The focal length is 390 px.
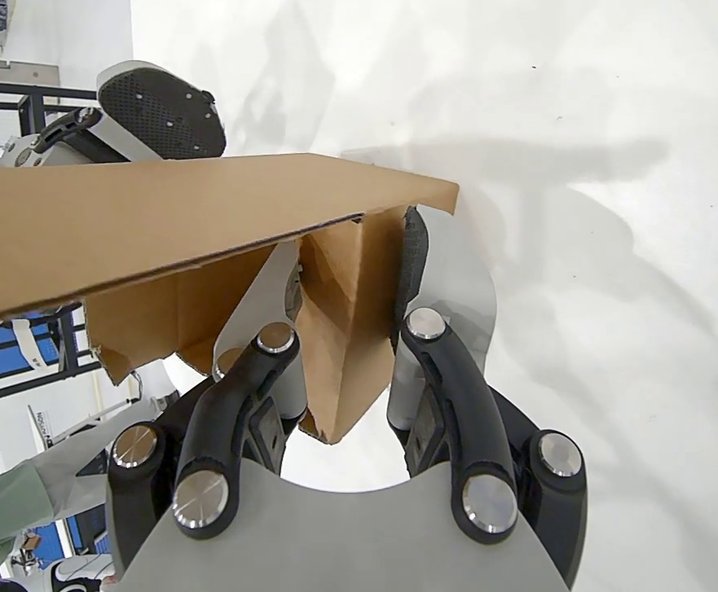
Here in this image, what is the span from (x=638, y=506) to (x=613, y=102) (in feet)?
0.456

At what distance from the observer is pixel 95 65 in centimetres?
241.8

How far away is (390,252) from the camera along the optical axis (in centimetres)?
12.1

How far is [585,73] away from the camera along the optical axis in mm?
114

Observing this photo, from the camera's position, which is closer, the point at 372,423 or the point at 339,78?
the point at 339,78

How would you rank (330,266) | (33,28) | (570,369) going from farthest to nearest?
(33,28) → (570,369) → (330,266)

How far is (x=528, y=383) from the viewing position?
6.34 inches

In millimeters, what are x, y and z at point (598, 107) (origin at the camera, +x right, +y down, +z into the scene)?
(77, -60, 115)

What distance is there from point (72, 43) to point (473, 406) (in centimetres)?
397.7

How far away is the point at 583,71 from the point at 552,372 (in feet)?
0.358

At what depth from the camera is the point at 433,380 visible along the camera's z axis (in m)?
0.082

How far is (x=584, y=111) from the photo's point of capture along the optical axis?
118 millimetres

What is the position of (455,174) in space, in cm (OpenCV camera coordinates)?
(3.9, -5.0, 15.9)

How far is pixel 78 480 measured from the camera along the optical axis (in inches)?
76.94

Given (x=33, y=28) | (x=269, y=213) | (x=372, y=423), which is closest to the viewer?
(x=269, y=213)

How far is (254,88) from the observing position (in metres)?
0.244

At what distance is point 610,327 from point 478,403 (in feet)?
0.275

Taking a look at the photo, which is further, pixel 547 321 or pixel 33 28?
pixel 33 28

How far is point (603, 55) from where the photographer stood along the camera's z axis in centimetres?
10.9

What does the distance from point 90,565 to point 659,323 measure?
3.456 metres

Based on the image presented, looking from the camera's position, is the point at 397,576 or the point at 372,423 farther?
the point at 372,423

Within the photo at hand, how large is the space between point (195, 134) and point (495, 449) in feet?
0.600

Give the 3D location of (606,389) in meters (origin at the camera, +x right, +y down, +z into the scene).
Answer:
(0.086, 0.033, 0.139)
